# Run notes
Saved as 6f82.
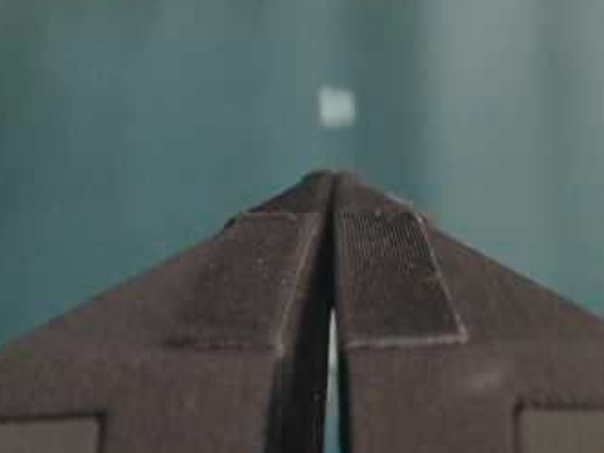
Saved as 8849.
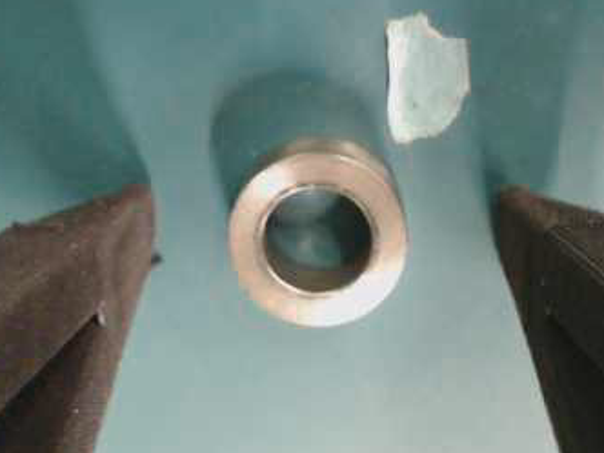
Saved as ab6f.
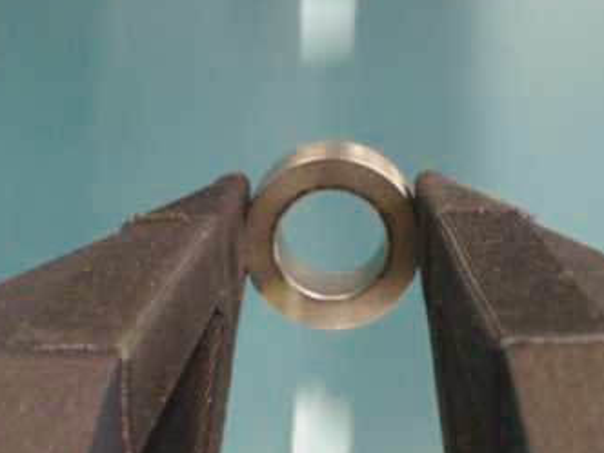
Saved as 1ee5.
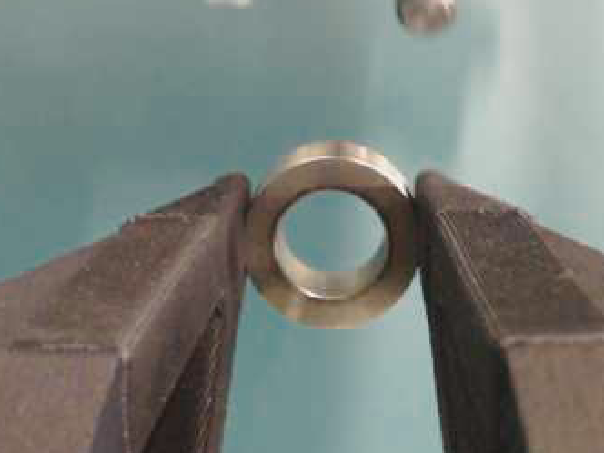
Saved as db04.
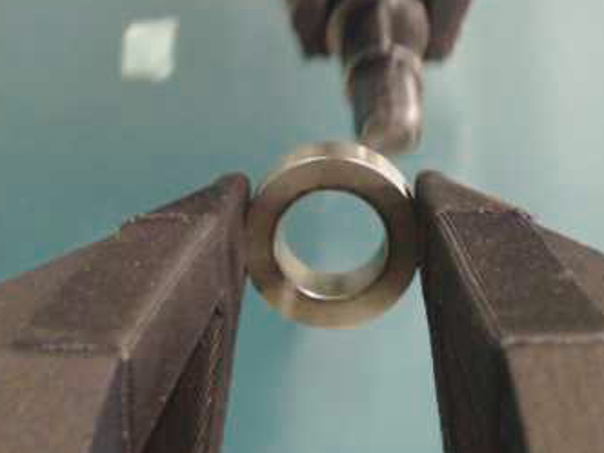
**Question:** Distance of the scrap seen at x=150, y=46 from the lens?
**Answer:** 11.5 inches

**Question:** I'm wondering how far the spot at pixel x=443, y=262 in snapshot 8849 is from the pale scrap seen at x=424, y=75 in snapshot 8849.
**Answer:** 1.1 inches

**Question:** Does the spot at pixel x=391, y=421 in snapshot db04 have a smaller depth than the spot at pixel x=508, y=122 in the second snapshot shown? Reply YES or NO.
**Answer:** NO

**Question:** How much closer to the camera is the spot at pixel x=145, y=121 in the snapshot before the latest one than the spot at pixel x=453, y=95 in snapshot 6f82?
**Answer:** 5.5 inches

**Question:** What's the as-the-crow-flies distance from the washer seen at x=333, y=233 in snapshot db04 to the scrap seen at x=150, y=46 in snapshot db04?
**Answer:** 2.7 inches

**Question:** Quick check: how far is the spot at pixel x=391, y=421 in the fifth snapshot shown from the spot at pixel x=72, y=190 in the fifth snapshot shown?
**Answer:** 3.6 inches

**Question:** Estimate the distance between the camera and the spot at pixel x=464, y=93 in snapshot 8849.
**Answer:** 6.4 inches

